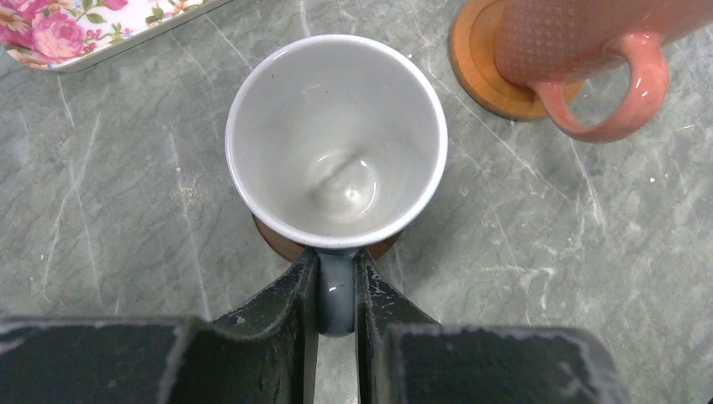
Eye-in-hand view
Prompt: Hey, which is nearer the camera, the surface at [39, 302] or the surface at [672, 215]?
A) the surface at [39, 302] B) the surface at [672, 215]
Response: A

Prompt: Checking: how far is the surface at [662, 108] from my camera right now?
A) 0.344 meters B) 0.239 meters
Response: B

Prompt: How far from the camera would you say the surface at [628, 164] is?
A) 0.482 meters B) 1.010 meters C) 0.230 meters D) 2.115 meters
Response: C

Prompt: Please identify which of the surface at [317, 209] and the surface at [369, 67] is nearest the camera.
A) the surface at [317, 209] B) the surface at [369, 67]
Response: B

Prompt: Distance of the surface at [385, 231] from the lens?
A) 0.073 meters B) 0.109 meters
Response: B

